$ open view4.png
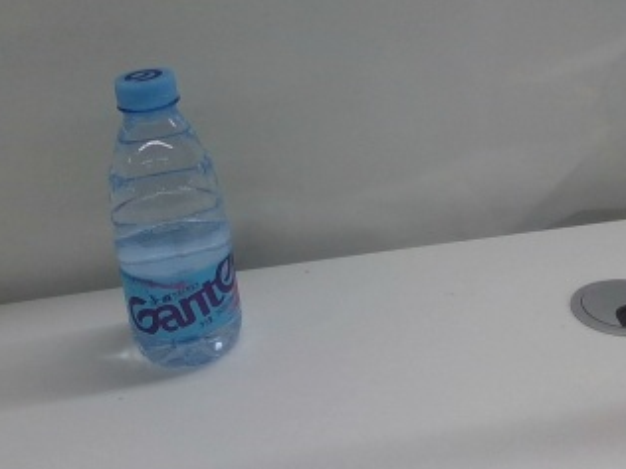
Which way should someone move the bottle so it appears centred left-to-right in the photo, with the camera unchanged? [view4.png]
right
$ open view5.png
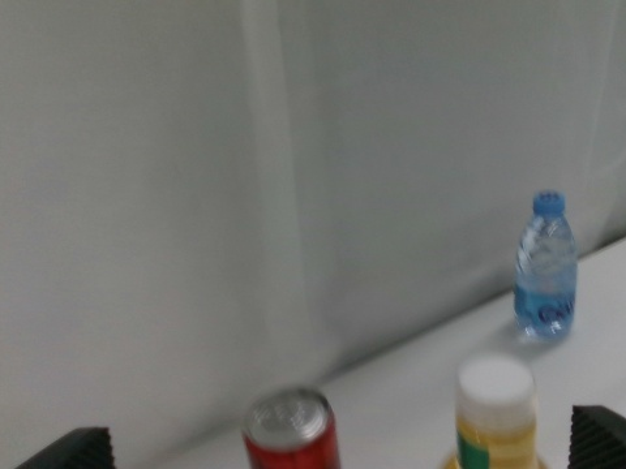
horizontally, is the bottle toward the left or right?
right
